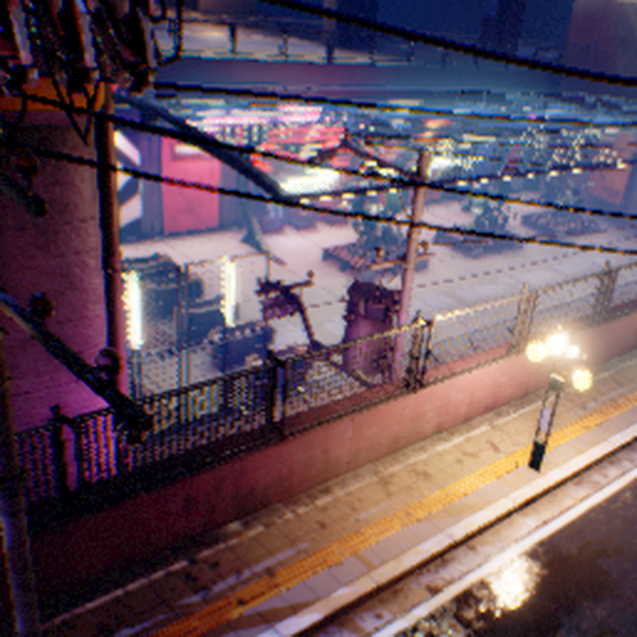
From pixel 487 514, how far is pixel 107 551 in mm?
4924

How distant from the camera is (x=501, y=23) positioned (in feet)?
187

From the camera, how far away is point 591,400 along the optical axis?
46.5 ft

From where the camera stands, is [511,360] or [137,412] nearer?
[137,412]

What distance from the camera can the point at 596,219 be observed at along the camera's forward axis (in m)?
46.9

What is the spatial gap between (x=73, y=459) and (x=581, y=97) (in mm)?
39916

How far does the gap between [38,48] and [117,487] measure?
6.11 m

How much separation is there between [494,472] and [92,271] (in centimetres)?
620

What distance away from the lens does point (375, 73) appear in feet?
130

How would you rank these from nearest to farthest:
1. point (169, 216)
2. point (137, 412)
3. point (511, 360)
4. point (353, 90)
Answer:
point (137, 412), point (511, 360), point (169, 216), point (353, 90)

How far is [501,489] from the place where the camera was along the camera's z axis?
11.5 meters

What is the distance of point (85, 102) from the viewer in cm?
918

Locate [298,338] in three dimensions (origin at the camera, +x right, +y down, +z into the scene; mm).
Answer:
(-446, 836, 28973)

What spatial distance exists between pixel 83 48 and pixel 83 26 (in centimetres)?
13

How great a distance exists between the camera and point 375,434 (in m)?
11.7

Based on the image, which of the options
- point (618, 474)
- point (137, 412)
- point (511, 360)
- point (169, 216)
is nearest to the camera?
point (137, 412)

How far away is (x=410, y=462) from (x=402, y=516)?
135 cm

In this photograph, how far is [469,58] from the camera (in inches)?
2215

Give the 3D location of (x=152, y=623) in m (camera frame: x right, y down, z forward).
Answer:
(-1.74, 3.38, 8.98)

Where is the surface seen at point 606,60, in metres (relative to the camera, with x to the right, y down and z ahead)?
(16.92, -14.94, 45.56)

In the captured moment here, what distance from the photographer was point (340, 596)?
30.8ft

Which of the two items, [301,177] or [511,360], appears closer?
[511,360]
